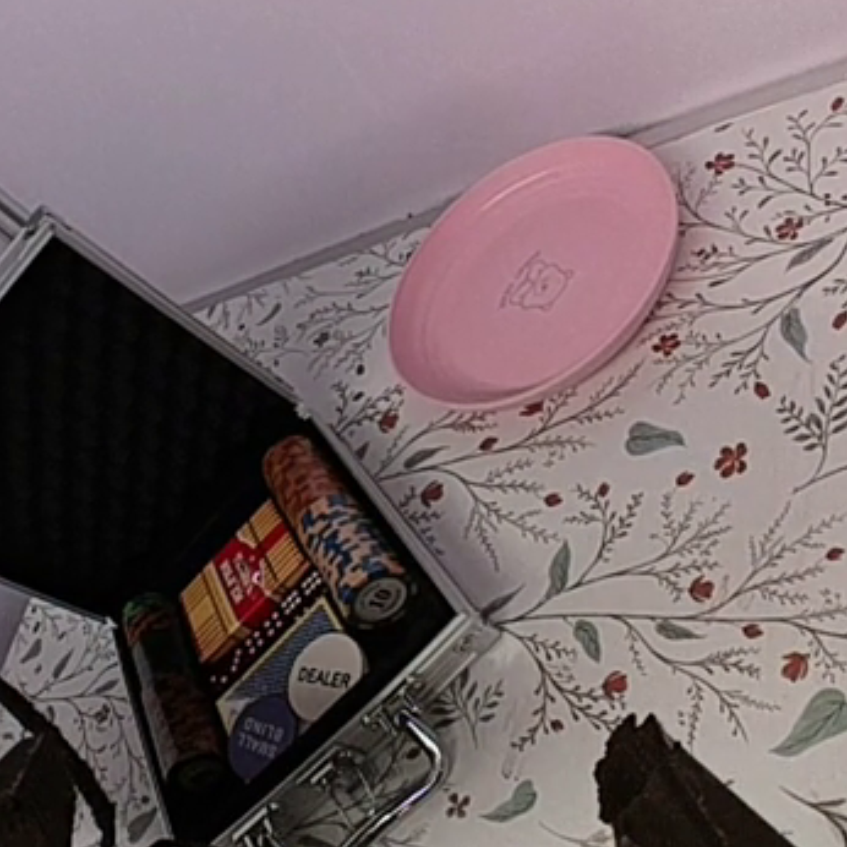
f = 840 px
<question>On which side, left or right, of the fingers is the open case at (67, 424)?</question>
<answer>Left.</answer>
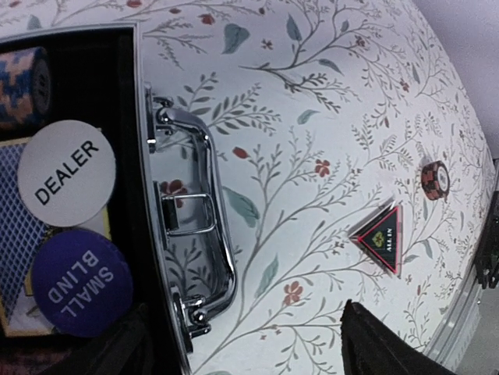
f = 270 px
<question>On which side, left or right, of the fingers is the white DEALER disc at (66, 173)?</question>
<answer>Left.</answer>
